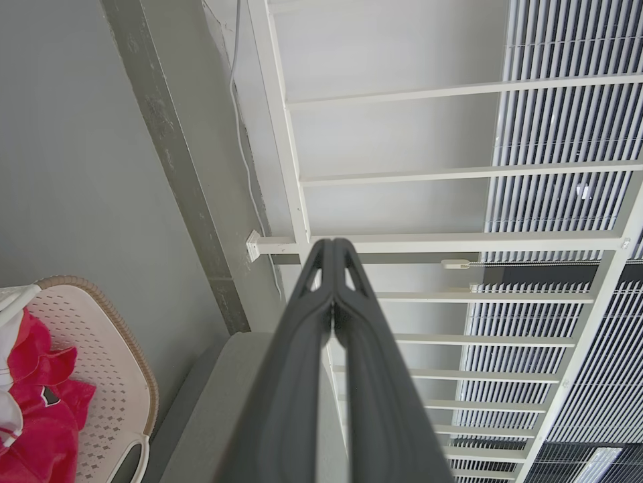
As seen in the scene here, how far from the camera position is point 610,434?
1.31 meters

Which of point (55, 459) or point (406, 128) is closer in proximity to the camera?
point (55, 459)

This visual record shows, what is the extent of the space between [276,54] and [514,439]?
5.240 feet

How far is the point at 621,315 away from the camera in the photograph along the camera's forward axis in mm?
1005

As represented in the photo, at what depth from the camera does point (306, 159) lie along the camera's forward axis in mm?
1032

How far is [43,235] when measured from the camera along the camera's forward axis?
0.45m

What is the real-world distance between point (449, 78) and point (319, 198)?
0.52 m

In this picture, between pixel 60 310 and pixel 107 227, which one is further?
pixel 107 227

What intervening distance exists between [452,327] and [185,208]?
0.99 meters

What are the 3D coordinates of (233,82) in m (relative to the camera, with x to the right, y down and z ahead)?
(-0.235, -0.426, 0.858)

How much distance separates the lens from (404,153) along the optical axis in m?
0.99

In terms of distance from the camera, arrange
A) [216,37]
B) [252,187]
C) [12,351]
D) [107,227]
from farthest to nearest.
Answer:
[252,187] → [216,37] → [107,227] → [12,351]

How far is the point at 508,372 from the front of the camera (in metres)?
1.14

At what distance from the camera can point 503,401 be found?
3.999 feet

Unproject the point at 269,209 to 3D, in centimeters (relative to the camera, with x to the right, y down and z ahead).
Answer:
(-17.8, -11.0, 112.5)

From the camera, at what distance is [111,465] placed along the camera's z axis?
42.1cm

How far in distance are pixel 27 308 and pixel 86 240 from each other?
0.15m

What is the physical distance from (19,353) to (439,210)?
1.05 meters

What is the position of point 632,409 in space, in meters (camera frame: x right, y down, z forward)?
(1.203, 0.651, 1.220)

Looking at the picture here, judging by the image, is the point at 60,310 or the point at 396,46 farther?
the point at 396,46

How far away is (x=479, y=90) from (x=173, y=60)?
61.0cm

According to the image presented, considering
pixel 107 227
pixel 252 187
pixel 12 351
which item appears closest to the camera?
pixel 12 351

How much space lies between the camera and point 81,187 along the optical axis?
506 mm
